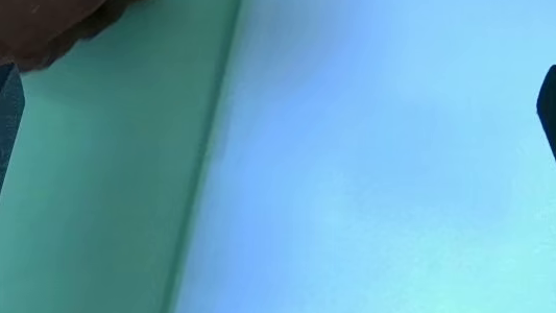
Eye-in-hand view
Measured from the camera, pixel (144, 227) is 0.296 m away.
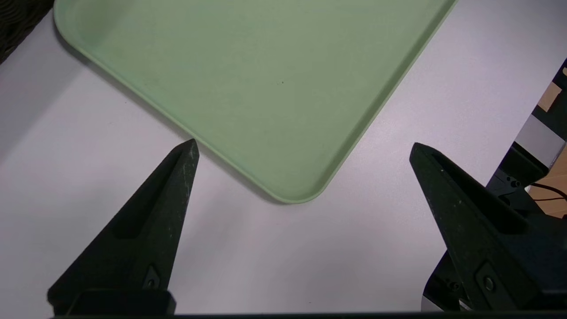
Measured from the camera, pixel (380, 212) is 0.272 m away.
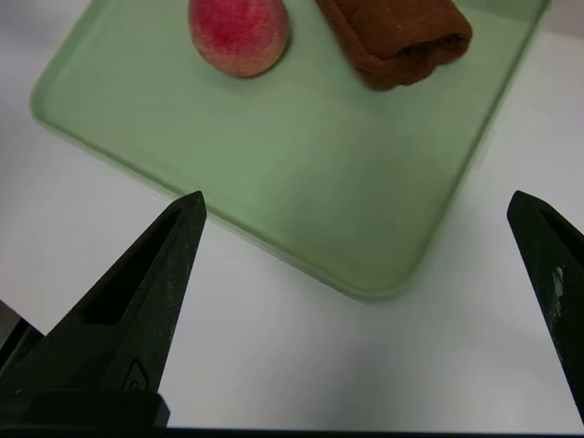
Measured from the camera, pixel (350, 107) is 0.289 m away.
